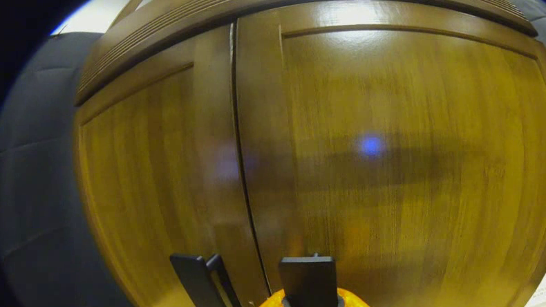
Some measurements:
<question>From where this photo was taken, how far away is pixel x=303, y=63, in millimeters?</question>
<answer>~123 millimeters.</answer>
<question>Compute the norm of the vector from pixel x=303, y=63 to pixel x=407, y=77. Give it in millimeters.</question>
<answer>~62 millimeters.</answer>
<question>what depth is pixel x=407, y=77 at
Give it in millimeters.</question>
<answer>~106 millimeters.</answer>
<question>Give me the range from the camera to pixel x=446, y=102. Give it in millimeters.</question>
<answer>~100 millimeters.</answer>
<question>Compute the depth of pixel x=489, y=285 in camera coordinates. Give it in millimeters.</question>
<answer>~83 millimeters.</answer>
